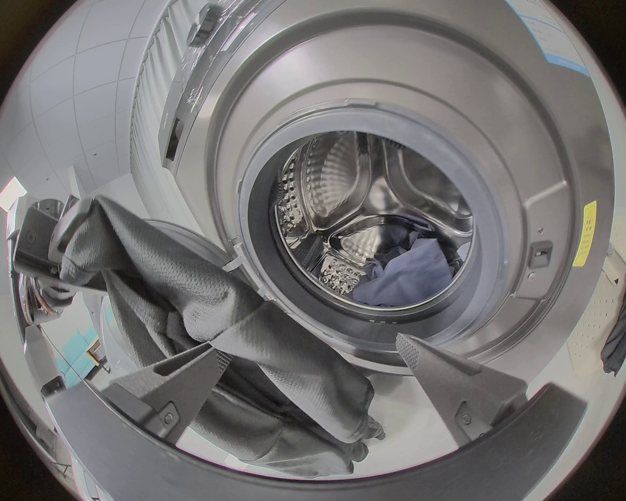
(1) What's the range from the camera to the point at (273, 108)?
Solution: 12.4 centimetres.
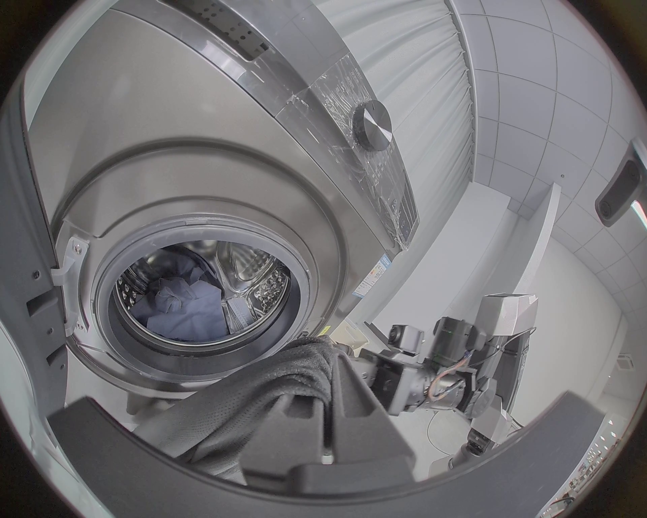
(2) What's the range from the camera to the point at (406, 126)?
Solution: 83.7 centimetres.
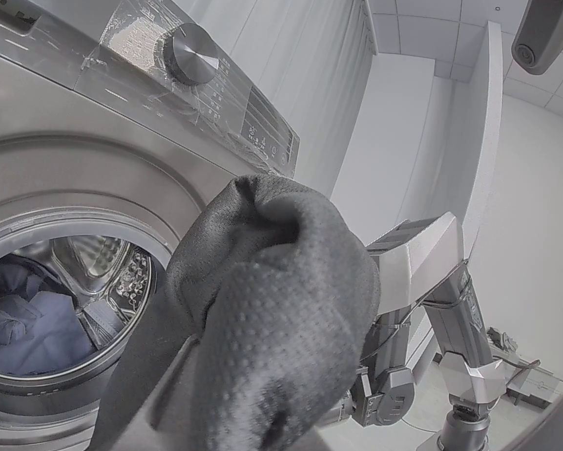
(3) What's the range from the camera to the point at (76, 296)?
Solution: 45.7 centimetres.
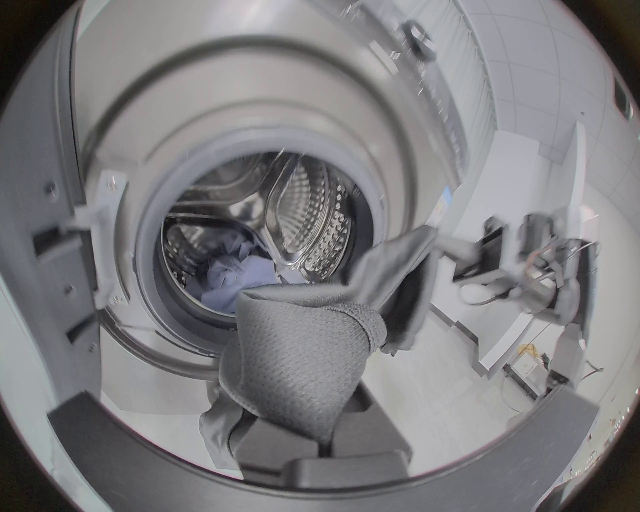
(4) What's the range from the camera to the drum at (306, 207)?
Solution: 51.1 centimetres.
